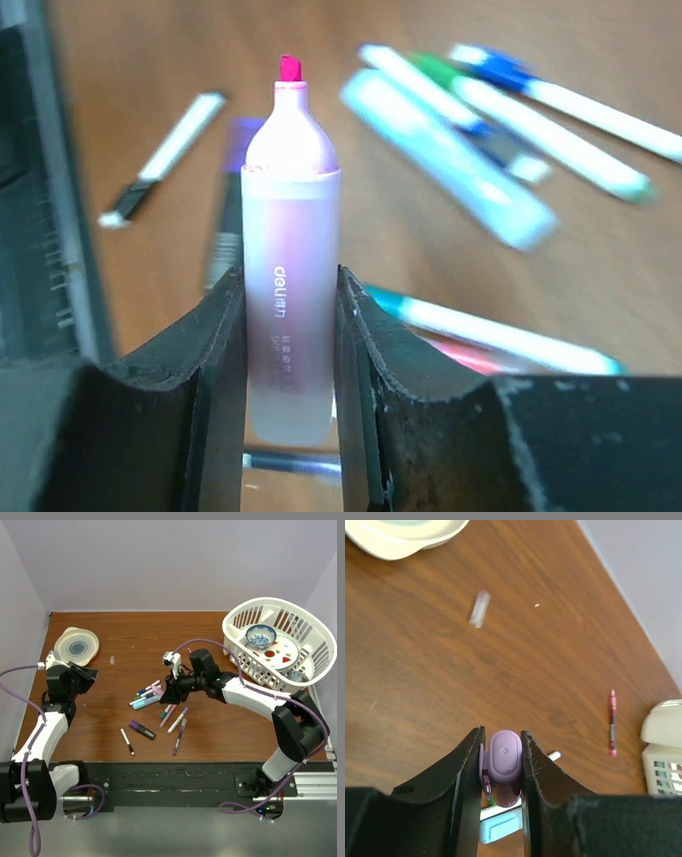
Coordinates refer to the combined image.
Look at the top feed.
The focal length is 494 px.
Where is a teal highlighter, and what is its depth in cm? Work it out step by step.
Position in the image: (443, 162)
Endpoints: (352, 78), (542, 239)
Size in the image = sqrt((542 - 352)**2 + (239 - 78)**2) = 249 px
True size ~ 12.2 cm
Depth = focal length * true size / size in the image = 494 * 12.2 / 249 = 24.2 cm
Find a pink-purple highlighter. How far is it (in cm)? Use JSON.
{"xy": [289, 240], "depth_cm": 11.8}
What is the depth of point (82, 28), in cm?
36.7
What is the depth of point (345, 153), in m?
0.271
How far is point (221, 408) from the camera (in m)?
0.078
